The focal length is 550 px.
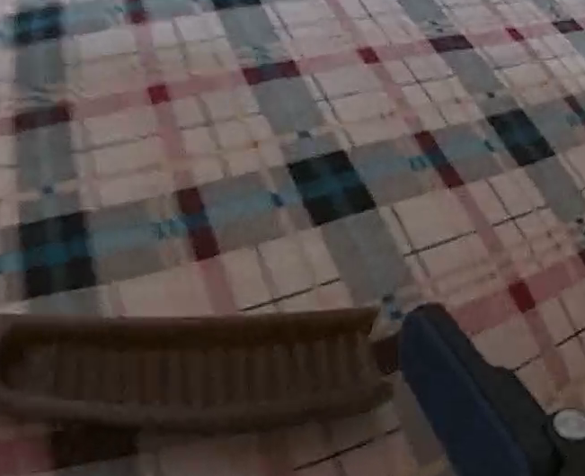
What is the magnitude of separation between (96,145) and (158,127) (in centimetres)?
2.1

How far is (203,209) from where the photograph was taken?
0.157 m

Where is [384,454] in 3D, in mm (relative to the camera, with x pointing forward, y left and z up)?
(127, -24, -53)

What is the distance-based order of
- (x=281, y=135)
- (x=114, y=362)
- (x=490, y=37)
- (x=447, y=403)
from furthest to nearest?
(x=490, y=37) > (x=281, y=135) > (x=114, y=362) > (x=447, y=403)

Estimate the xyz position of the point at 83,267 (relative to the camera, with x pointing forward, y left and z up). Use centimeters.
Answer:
(14.1, 5.6, -0.9)

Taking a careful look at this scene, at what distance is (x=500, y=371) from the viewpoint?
91mm

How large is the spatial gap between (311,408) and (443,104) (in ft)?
0.413

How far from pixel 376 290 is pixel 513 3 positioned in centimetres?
18.4

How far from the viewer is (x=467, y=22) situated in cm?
22.9

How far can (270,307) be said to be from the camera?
14.4cm

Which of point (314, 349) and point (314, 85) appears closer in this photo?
point (314, 349)

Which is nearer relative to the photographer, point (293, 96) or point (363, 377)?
point (363, 377)

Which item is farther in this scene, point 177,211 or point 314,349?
point 177,211

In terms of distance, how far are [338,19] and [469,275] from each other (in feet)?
0.396

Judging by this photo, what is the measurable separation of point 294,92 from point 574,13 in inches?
7.06

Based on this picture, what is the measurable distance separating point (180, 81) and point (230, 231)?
64 mm

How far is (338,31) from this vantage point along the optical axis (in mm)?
211

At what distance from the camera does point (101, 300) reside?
0.452 ft

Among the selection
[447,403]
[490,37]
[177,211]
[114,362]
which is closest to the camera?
[447,403]

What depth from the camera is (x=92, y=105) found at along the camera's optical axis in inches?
6.81

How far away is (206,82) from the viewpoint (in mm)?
186

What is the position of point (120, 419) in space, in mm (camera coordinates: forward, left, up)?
(110, 35, -40)

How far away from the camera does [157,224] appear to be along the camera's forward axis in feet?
0.501
